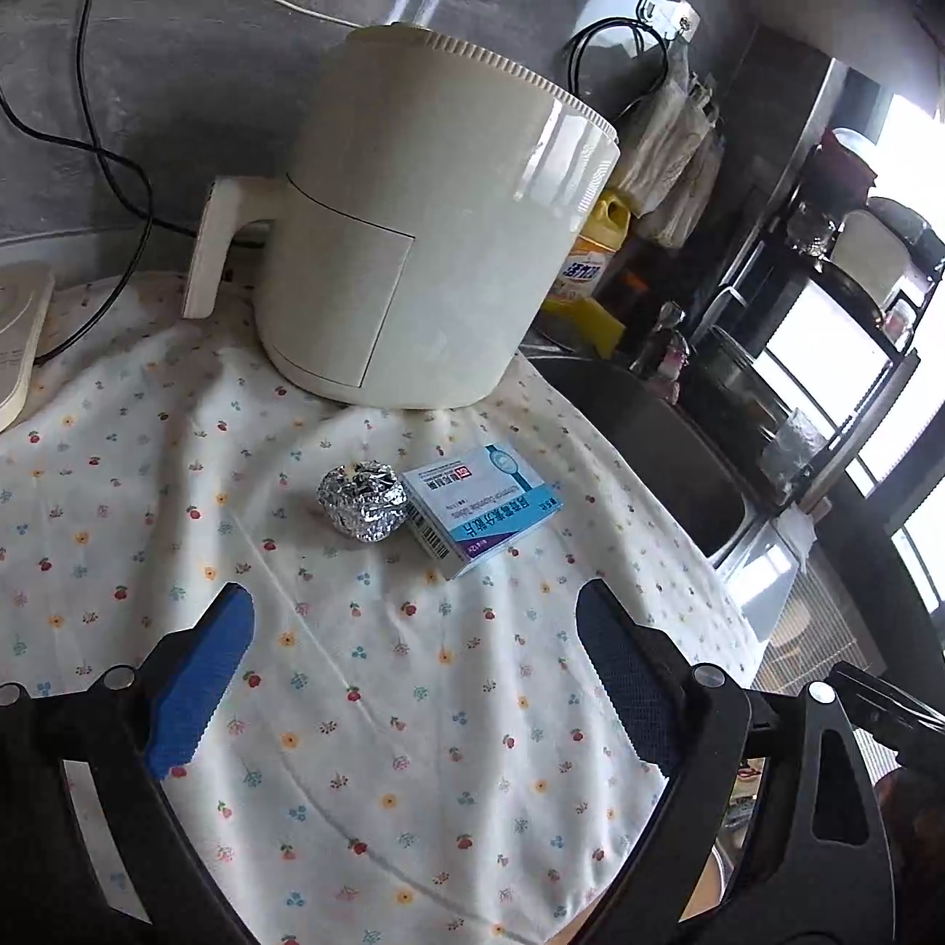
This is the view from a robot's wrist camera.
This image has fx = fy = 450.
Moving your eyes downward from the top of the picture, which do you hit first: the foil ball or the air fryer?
the air fryer

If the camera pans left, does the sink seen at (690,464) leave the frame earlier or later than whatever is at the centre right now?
earlier

